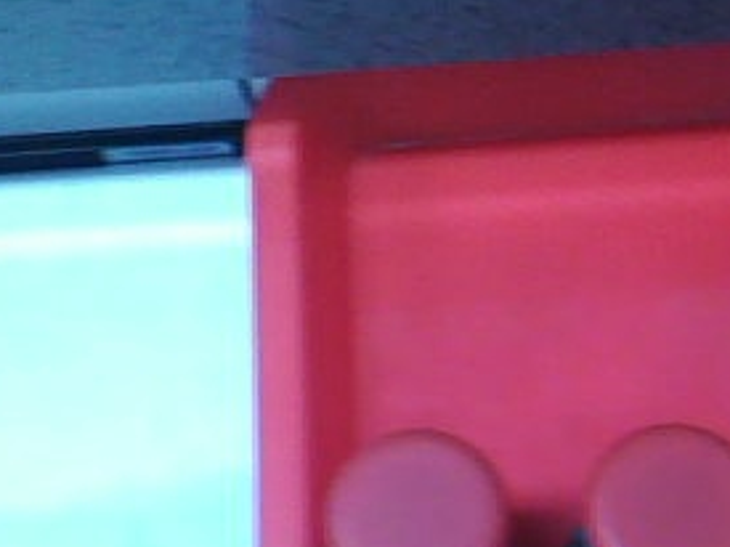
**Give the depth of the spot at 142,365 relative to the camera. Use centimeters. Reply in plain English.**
I'd say 37.2 centimetres.

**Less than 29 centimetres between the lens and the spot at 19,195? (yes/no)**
No

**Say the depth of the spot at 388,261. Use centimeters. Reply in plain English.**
About 37.3 centimetres.

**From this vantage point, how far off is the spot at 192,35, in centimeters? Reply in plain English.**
Around 32.4 centimetres.

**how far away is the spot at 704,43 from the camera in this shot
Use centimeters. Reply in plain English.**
Maybe 34.3 centimetres.

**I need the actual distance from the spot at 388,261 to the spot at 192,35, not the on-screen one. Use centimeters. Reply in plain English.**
Roughly 8.7 centimetres.

